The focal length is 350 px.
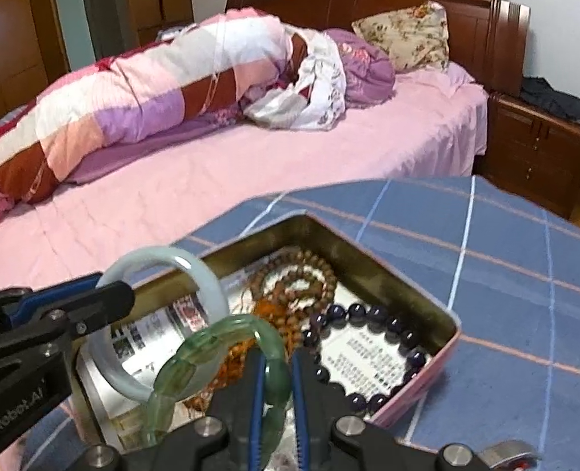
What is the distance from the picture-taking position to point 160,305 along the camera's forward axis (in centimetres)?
22.2

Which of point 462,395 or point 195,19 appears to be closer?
point 462,395

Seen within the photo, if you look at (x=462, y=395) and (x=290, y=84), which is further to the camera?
(x=290, y=84)

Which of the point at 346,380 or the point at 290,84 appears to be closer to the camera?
the point at 346,380

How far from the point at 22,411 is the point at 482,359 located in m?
0.249

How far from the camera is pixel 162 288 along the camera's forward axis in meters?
0.214

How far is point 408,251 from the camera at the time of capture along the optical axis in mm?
285

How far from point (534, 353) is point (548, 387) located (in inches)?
1.15

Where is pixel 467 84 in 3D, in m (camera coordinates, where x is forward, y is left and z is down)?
(1.344, -0.804, -0.701)

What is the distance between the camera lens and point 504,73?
1281mm

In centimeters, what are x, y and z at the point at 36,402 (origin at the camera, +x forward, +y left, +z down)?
(7.5, 7.5, 4.8)

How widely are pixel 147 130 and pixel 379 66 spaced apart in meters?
0.778

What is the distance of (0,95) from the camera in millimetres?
1702

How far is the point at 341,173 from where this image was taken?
71.7 centimetres

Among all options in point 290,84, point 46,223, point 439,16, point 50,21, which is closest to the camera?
point 46,223

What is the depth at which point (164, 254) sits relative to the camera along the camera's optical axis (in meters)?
0.152

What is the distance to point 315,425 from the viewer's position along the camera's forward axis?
7.4cm

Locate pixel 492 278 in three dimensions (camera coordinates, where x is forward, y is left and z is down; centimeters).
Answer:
(25.5, -16.8, 3.1)

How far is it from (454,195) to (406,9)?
5.077 feet

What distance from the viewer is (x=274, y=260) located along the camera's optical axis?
0.885 ft

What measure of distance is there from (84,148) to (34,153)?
0.133m

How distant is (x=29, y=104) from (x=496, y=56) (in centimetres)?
183.6

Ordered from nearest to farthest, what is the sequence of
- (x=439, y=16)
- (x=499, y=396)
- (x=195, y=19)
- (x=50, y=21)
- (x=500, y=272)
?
(x=499, y=396) → (x=500, y=272) → (x=439, y=16) → (x=50, y=21) → (x=195, y=19)
